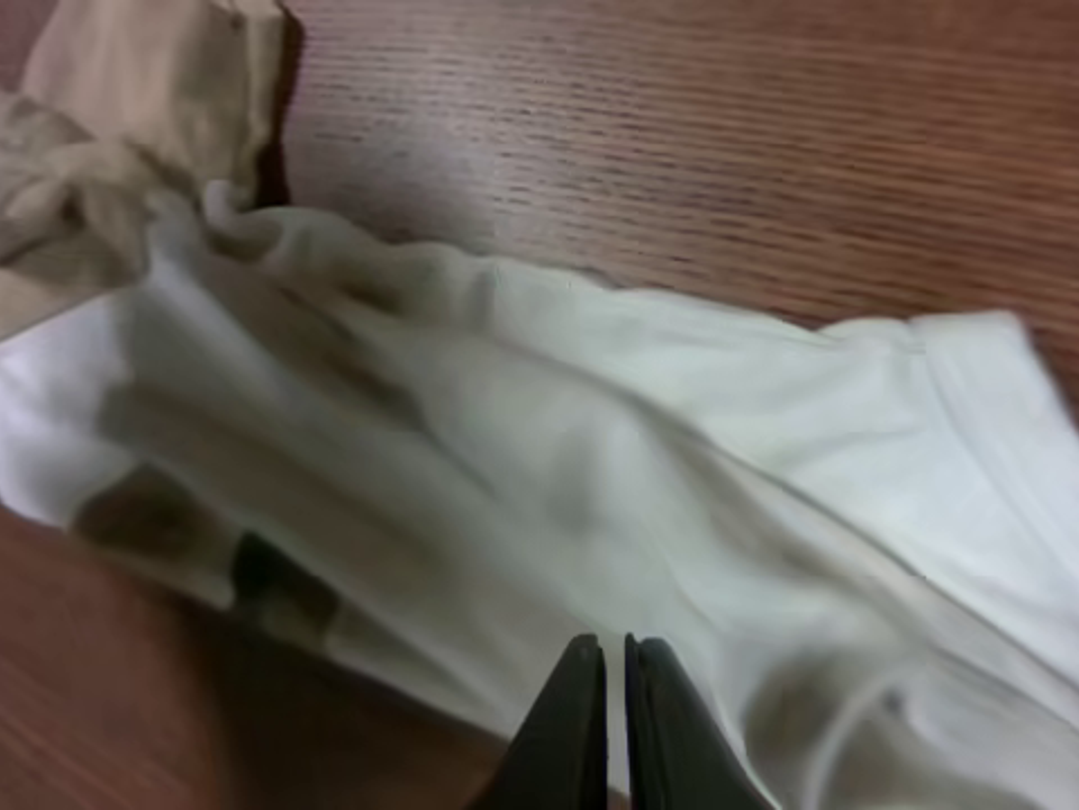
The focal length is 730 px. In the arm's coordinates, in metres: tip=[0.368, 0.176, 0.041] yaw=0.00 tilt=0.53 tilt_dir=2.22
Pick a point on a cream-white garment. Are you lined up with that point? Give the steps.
Cream-white garment: pixel (545, 457)
Where the gripper would land: (713, 583)
Gap right in the picture: about -0.036 m
Gap up in the picture: about 0.023 m
Picture right, in the arm's axes = (cos(yaw), sin(yaw)) = (cos(0.00), sin(0.00)) = (1.000, 0.000)
Picture up, in the arm's axes = (-sin(yaw), cos(yaw)) = (0.000, 1.000)
Move = gap right * picture right + gap up * picture up = -0.036 * (1.000, 0.000) + 0.023 * (0.000, 1.000) = (-0.036, 0.023) m
Target = tip + move = (0.368, 0.176) + (-0.036, 0.023) = (0.332, 0.199) m
Distance to move = sqrt((-0.036)^2 + 0.023^2) = 0.043 m
Lined up (within 0.02 m)? 0.043 >= 0.02, so no
